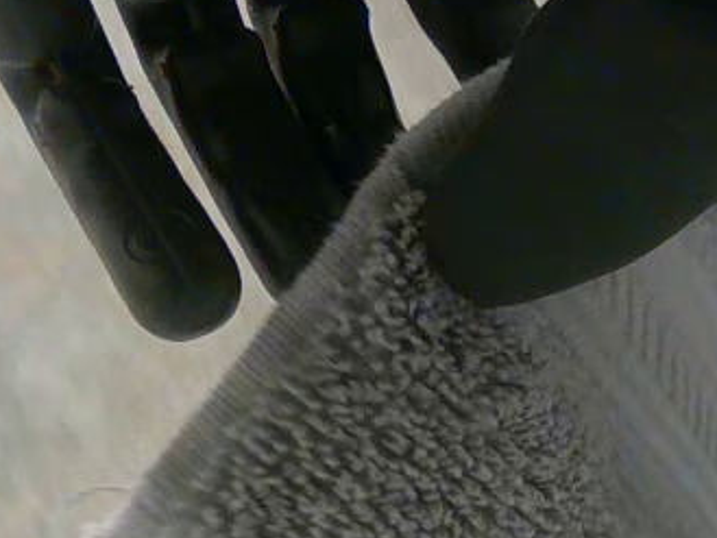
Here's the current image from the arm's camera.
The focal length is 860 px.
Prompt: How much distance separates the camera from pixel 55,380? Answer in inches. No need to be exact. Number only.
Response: 27

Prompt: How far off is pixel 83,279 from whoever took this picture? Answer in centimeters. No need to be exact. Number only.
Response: 70

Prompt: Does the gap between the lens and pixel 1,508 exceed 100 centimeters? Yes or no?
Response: No

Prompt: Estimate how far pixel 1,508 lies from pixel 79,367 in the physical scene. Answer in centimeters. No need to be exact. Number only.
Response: 13

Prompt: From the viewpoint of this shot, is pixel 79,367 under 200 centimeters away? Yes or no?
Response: Yes

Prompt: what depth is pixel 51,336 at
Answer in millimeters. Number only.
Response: 698

